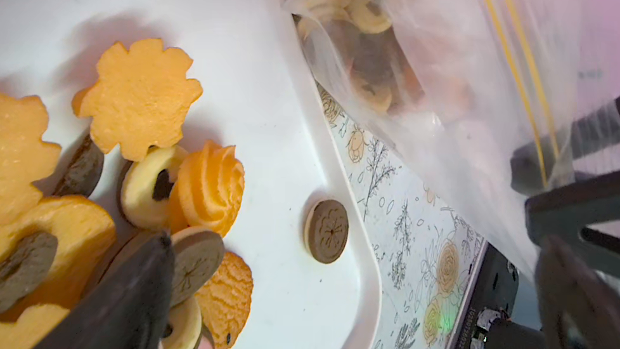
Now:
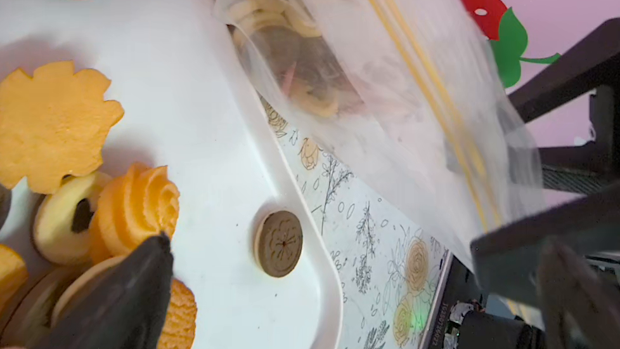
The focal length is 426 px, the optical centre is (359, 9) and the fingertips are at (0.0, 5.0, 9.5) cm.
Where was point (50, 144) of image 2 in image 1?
[140, 116]
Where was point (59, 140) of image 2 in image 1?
[147, 112]
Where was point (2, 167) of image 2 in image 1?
[100, 132]
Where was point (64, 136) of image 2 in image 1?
[152, 108]
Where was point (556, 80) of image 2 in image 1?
out of view
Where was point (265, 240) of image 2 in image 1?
[315, 227]
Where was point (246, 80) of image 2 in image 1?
[306, 71]
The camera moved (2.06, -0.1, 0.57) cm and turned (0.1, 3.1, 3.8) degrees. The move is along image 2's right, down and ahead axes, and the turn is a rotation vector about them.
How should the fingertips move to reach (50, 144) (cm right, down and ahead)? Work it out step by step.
Match in image 1: (140, 116)
Lens distortion: small
Corrected for the turn = (140, 116) rotated by (-0.1, -3.1, -3.8) degrees = (118, 135)
Disparity in x = 118 − 50 = 68 px
Pixels from centre = 118 − 359 = -241 px
Depth = (focal length × move right − pixels from centre × move ahead) / disparity = (426 × 2.06 − (-241) × 0.57) / 68 = (877.56 − (-137.37)) / 68 = 1014.93 / 68 = 14.9 cm
Right of the camera ≈ -10.8 cm
Down from the camera ≈ 4.4 cm
From the fingertips = (right, down, depth) − fingertips = (-10.8, 4.4, 14.9) − (0.0, 5.0, 9.5) = (-10.8, -0.6, 5.4) cm
Would closing now pinch that exact spot? no
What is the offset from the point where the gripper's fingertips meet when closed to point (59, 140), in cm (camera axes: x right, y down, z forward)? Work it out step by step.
Match in image 1: (147, 112)
Lens distortion: small
Corrected for the turn = (147, 112) rotated by (-0.1, -3.1, -3.8) degrees = (125, 131)
Disparity in x = 125 − 59 = 66 px
Pixels from centre = 125 − 359 = -234 px
Depth = (focal length × move right − pixels from centre × move ahead) / disparity = (426 × 2.06 − (-234) × 0.57) / 66 = (877.56 − (-133.38)) / 66 = 1010.94 / 66 = 15.3 cm
Right of the camera ≈ -10.8 cm
Down from the camera ≈ 4.4 cm
From the fingertips = (right, down, depth) − fingertips = (-10.8, 4.4, 15.3) − (0.0, 5.0, 9.5) = (-10.8, -0.6, 5.8) cm
Would closing now pinch that exact spot? no
